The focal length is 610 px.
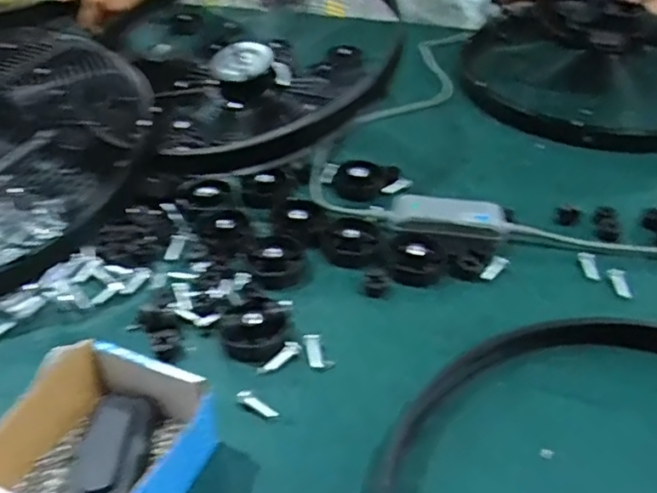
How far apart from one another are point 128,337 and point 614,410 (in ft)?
1.426

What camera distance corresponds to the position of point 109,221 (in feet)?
2.263

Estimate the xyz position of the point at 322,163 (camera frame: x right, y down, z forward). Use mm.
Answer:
(-8, -108, 792)

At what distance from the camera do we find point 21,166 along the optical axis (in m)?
0.705

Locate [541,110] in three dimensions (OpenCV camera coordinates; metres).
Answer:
(0.310, -0.197, 0.883)

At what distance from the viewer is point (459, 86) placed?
1.023 meters

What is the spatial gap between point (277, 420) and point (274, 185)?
34.9 centimetres

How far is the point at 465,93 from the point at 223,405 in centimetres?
70.4

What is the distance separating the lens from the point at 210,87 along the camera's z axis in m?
0.877

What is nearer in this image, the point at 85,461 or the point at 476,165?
the point at 85,461

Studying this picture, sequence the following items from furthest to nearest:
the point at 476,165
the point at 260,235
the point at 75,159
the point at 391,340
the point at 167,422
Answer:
1. the point at 476,165
2. the point at 75,159
3. the point at 260,235
4. the point at 391,340
5. the point at 167,422

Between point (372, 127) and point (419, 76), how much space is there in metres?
0.201

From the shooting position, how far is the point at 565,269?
2.182ft

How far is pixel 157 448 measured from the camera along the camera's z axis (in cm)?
45.7

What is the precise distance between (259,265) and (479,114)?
52.7cm

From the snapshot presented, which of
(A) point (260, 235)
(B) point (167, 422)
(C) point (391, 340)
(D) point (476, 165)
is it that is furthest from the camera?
(D) point (476, 165)

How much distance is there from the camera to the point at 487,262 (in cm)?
65.2

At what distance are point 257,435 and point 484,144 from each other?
0.579 metres

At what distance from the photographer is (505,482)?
461mm

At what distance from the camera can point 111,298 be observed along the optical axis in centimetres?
60.4

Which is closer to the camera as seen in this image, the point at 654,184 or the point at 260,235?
the point at 260,235

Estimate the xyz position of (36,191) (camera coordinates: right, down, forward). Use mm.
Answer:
(-343, -64, 713)

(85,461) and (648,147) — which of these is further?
(648,147)
